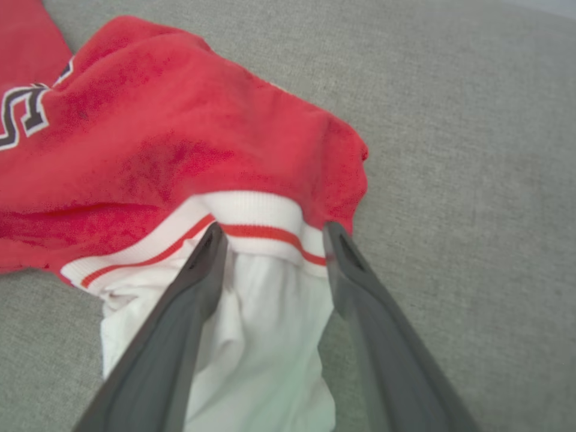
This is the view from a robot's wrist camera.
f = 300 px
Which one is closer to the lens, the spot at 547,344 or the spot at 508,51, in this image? The spot at 547,344.
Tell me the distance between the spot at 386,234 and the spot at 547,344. About 86 millimeters.
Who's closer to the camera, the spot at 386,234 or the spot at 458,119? The spot at 386,234.
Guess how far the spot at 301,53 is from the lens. About 194 millimeters.
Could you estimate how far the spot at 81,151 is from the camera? About 112 millimeters.
